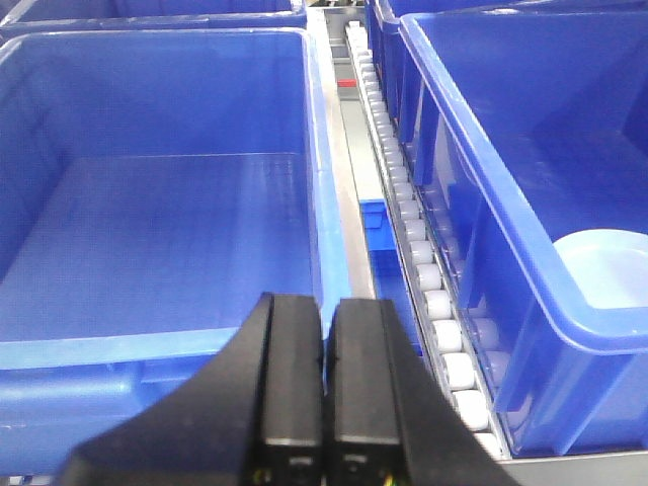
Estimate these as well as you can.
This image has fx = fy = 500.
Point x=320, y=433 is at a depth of 0.081 m.
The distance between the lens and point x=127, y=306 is 0.459 m.
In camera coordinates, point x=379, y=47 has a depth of 0.780 m.
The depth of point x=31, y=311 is 0.453 m.
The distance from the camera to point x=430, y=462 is 0.070 m.
